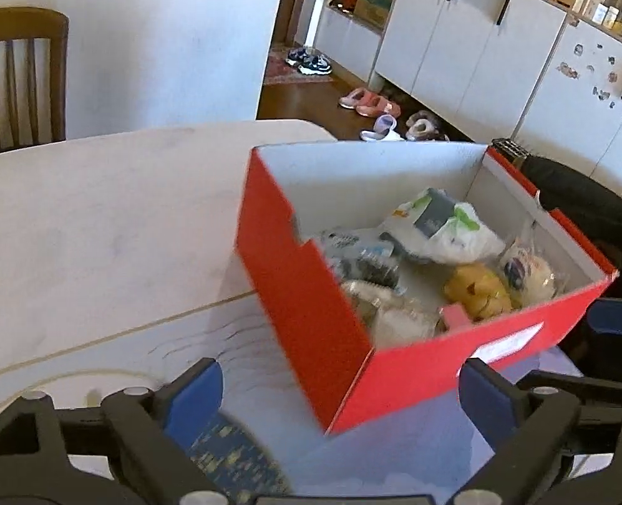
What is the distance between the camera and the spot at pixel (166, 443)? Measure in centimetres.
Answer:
about 7.7 cm
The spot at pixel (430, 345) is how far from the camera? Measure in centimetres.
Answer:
about 26.0 cm
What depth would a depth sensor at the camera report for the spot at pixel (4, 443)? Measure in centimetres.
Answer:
about 7.3 cm
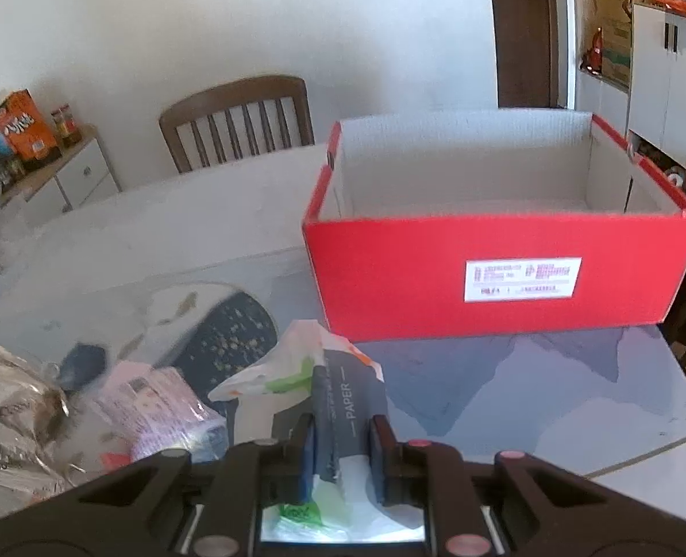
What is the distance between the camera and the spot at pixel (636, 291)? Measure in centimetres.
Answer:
about 26.3 cm
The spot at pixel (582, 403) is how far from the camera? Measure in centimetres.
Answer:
about 24.8 cm
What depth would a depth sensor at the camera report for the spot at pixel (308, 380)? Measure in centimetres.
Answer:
about 14.5 cm
